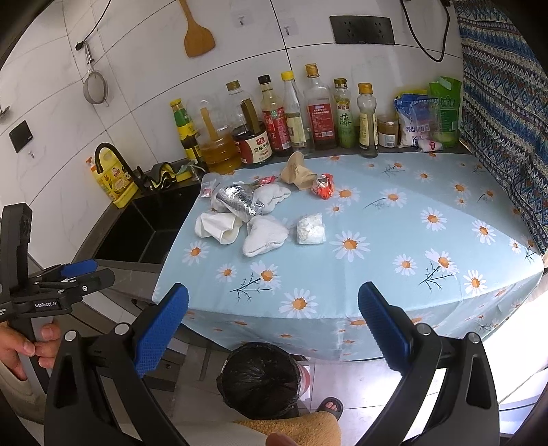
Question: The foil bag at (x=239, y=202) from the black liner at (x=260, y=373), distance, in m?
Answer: About 0.586m, straight-line.

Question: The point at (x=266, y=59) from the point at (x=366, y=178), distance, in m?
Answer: About 0.418m, straight-line.

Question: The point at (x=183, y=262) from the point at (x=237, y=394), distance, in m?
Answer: About 0.461m, straight-line.

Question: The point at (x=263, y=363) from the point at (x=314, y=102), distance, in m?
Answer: About 0.797m, straight-line.

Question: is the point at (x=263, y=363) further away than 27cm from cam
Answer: Yes

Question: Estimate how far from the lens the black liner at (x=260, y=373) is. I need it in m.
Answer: Maybe 0.595m.

